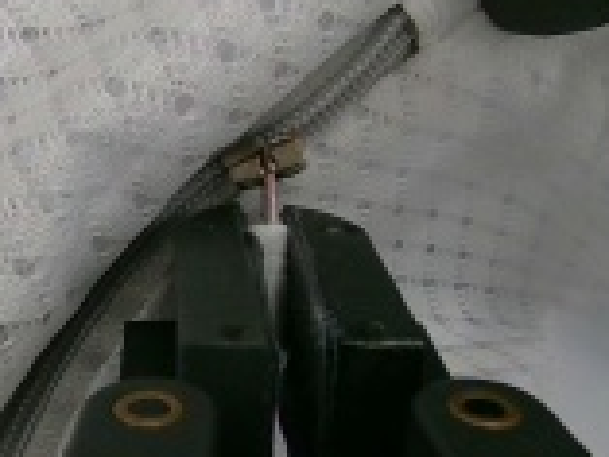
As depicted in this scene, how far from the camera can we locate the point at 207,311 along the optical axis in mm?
81

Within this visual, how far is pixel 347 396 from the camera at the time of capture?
0.08 meters

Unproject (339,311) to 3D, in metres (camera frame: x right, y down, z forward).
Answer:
(0.003, 0.008, 0.080)

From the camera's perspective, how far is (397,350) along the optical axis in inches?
2.98

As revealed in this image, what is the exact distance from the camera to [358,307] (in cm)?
8.1

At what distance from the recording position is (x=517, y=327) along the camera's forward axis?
5.80 inches

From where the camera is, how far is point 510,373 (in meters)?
0.14

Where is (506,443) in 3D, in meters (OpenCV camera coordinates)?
(0.015, 0.017, 0.068)

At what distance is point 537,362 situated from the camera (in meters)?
0.15

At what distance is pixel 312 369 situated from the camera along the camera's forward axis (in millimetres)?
81

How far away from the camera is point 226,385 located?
7.6cm

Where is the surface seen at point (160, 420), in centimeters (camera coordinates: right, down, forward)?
(-1.2, 1.6, 6.8)
